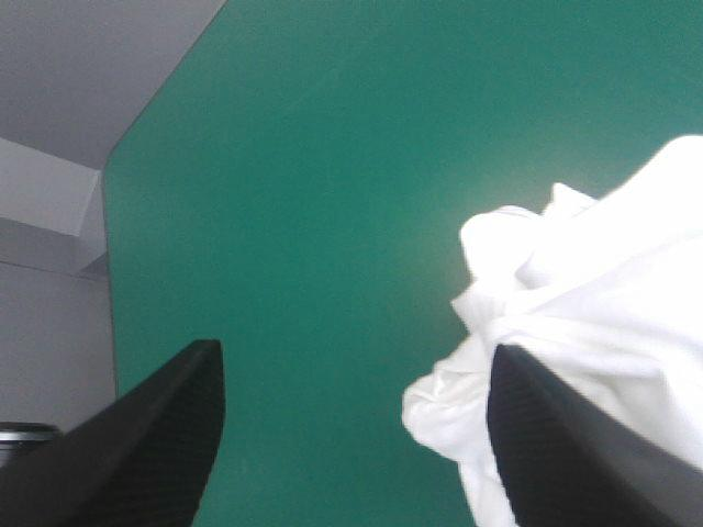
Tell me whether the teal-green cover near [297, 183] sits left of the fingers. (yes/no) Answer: yes
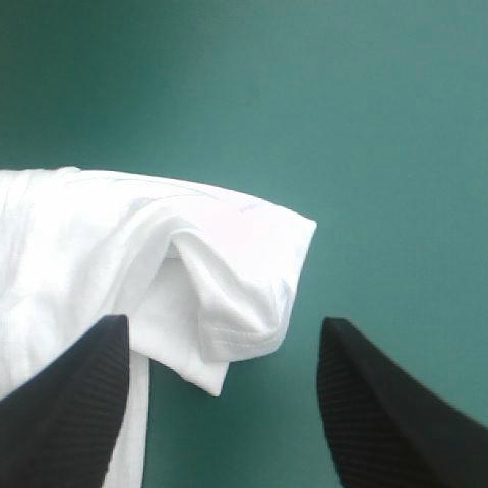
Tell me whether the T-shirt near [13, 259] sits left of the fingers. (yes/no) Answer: yes
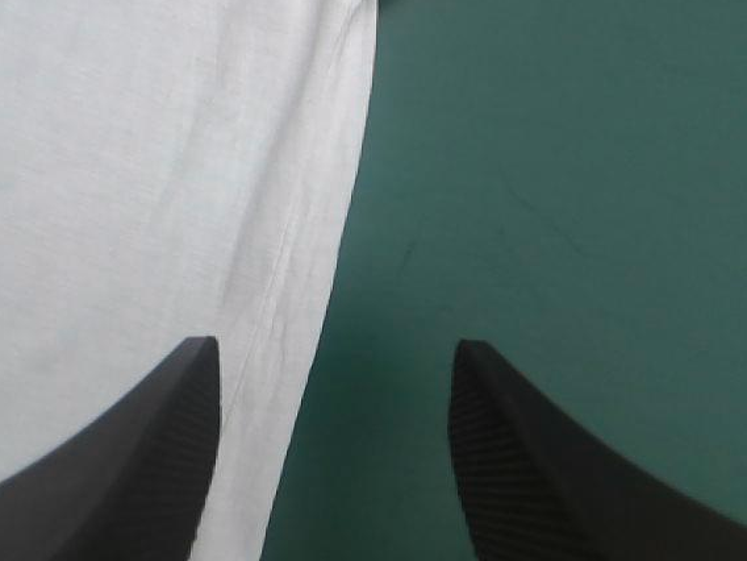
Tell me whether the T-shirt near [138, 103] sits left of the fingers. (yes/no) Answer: yes
